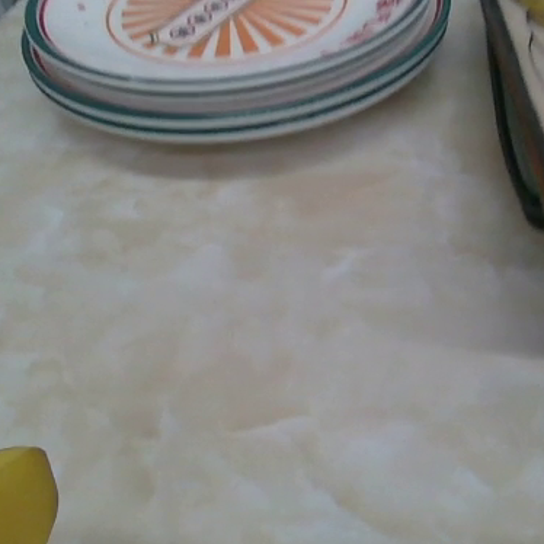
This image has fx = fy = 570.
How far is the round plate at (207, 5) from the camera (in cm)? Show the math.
Real size: about 17.5 cm
Edge pixels: (28, 4), (425, 4)
Apparent size = 425 - 28 = 397 px
Distance from the camera = focal length * real size / apparent size = 570 * 17.5 / 397 = 25.1 cm
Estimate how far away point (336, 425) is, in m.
0.162
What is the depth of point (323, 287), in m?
0.194
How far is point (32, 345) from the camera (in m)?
0.185
